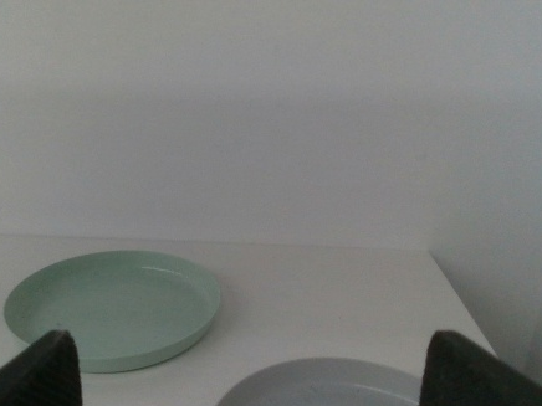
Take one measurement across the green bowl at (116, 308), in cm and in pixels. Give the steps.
True size ~ 18.6 cm
Opposite edges: (6, 325), (220, 298)
Size in the image = sqrt((220 - 6)**2 + (325 - 298)**2) = 216 px
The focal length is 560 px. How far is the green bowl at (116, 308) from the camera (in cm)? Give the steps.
Distance = focal length * true size / size in the image = 560 * 18.6 / 216 = 48.2 cm
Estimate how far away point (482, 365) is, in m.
0.098
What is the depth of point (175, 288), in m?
0.570
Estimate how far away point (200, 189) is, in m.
0.656
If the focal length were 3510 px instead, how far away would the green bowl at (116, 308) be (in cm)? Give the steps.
Distance = focal length * true size / size in the image = 3510 * 18.6 / 216 = 302.3 cm
